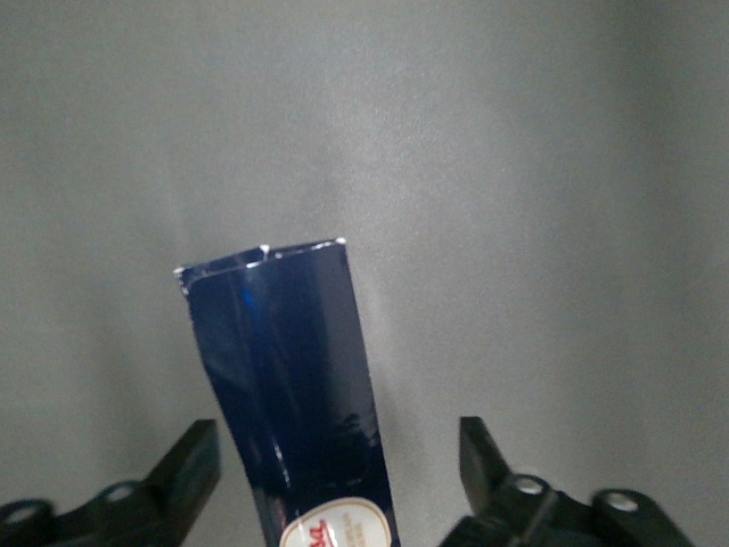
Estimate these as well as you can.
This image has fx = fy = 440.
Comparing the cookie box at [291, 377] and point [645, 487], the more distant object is point [645, 487].
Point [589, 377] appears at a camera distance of 27.0 cm.
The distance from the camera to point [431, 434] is 25.5 cm.
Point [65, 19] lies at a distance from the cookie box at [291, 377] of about 21.4 cm.
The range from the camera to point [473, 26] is 24.5 cm.
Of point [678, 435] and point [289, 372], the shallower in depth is point [289, 372].
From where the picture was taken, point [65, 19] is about 21.4 cm away.
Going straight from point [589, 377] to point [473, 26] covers 21.7 cm.
